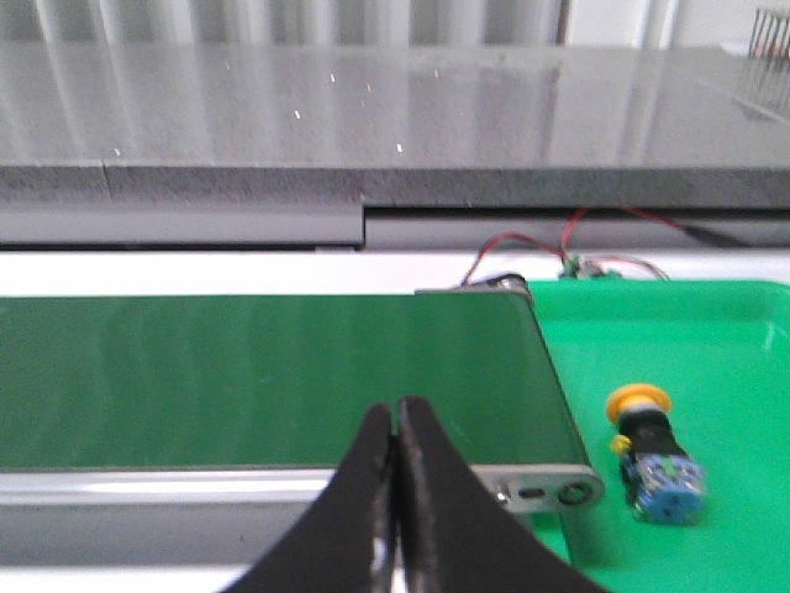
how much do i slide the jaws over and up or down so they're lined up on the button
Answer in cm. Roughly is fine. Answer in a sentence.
Jog 14 centimetres to the right and 13 centimetres down.
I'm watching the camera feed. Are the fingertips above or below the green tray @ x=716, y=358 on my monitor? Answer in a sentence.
In the camera image, the fingertips are below the green tray @ x=716, y=358.
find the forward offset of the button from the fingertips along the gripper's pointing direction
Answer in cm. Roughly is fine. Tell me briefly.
The button: 18 centimetres.
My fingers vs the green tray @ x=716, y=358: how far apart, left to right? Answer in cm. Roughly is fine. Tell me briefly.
Best guess: 23 centimetres to the right.
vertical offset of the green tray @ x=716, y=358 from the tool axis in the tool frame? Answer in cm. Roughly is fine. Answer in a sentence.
In the gripper's frame, the vertical correction needed to align with the green tray @ x=716, y=358 is 14 centimetres down.
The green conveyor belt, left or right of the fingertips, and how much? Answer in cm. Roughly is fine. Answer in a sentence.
It's 8 centimetres to the left.
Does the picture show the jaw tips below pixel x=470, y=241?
Yes.
